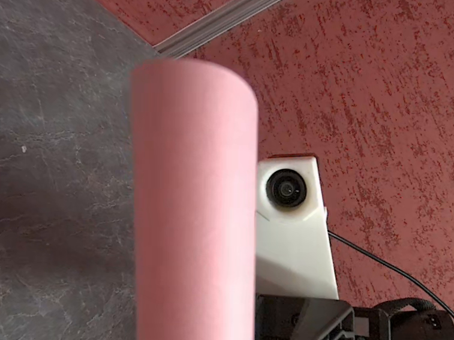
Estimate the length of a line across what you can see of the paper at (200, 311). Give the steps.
Actual size: about 2.0 cm
Edges: (137, 311), (254, 311)
Apparent size = 254 - 137 = 117 px
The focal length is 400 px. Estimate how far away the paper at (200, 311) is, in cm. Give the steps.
Depth = focal length * actual size / apparent size = 400 * 2.0 / 117 = 6.8 cm
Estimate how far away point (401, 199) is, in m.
0.693
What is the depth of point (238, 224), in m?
0.067
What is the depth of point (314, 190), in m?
0.216
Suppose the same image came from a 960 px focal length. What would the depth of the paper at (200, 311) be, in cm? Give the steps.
Depth = focal length * actual size / apparent size = 960 * 2.0 / 117 = 16.4 cm
